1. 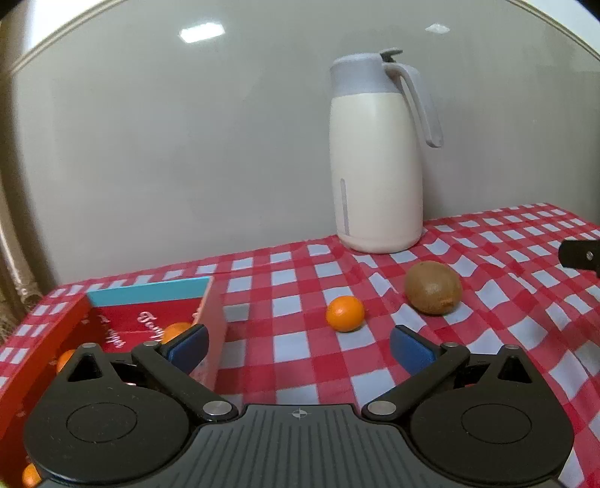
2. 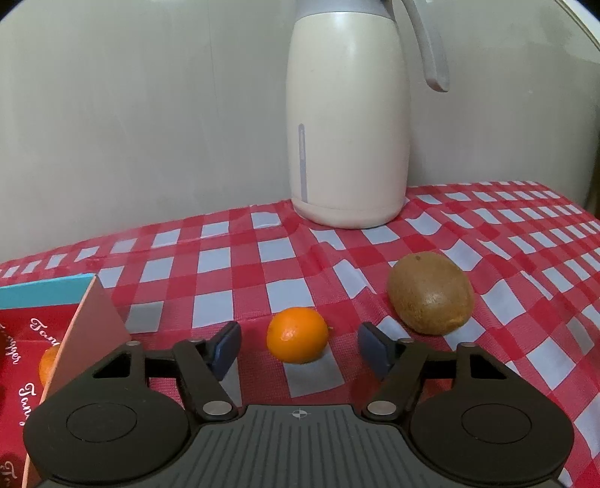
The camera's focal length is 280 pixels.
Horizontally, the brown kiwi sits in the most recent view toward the right.
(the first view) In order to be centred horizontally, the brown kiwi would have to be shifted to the left.
